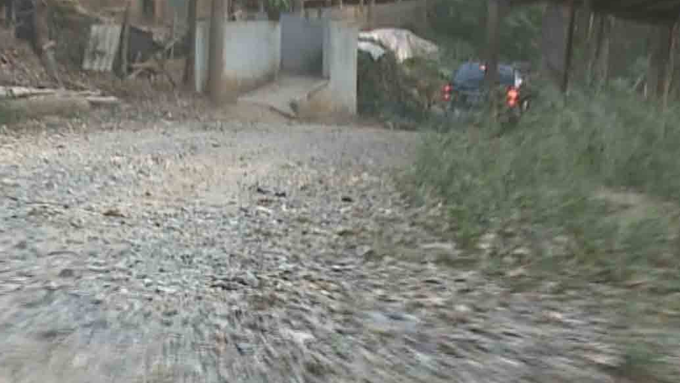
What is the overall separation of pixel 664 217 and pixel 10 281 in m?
3.72

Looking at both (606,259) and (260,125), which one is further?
(260,125)

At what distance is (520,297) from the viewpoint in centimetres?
595

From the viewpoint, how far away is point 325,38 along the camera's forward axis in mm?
28052

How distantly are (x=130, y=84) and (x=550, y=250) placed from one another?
16463 millimetres

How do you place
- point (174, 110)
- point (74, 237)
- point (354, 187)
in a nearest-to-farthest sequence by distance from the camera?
point (74, 237), point (354, 187), point (174, 110)

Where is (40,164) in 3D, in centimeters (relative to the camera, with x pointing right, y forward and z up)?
(-311, 1227, 28)

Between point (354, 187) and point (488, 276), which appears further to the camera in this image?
point (354, 187)

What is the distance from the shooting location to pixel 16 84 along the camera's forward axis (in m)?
19.2

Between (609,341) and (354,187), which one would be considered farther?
(354,187)

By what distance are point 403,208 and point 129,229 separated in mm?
2498

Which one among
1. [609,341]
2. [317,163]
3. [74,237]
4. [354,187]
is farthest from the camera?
[317,163]

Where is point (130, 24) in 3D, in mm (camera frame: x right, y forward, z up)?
(-4163, 23574, 3331)

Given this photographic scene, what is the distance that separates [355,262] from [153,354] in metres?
2.71

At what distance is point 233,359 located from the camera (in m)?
4.48

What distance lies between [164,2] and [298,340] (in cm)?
2339

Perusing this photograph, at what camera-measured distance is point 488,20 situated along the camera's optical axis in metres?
21.0

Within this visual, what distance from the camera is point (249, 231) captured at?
8341 millimetres

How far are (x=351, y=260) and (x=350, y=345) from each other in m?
2.39

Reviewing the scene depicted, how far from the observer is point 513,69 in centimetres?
3048

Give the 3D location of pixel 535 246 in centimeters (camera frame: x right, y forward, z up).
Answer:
(114, 716, -32)

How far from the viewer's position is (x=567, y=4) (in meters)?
19.5

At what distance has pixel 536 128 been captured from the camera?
1166 cm
